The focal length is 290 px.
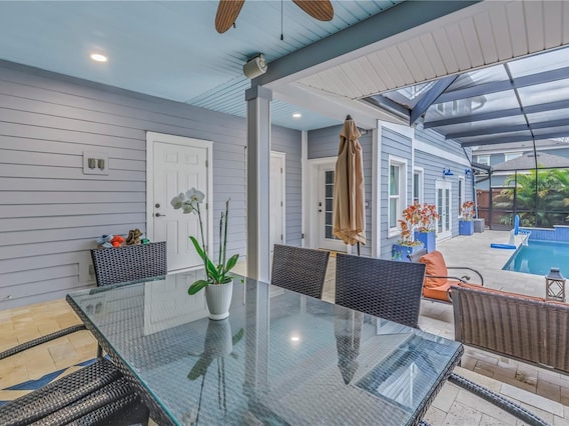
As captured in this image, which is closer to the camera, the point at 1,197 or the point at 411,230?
the point at 1,197

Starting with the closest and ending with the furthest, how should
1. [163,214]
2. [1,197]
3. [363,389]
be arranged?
[363,389]
[1,197]
[163,214]

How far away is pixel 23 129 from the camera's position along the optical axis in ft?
10.7

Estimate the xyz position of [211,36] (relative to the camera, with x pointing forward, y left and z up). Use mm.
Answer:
(2612, 645, 1577)

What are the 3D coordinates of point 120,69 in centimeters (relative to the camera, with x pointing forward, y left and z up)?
(336, 186, 164)

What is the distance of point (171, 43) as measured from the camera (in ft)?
9.09

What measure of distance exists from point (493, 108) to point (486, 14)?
3.90 meters

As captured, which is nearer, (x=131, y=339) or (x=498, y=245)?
(x=131, y=339)

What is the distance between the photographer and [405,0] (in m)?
2.09

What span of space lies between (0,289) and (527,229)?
12923mm

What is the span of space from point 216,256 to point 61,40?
3.38 m

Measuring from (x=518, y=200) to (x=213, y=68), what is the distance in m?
11.7

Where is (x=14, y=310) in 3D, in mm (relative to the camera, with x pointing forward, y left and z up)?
(3208, 2919, -1058)

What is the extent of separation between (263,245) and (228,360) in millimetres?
2283

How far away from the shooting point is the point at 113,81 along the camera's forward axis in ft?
12.2

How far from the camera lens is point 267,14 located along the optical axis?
2292mm

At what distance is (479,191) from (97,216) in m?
13.3

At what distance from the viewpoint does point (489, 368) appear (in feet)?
6.95

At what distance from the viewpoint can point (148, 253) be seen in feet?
7.58

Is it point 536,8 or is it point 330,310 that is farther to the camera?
point 536,8

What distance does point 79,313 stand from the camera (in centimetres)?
149

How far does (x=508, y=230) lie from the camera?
10.9 metres

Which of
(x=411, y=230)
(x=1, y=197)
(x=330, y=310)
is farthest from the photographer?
(x=411, y=230)
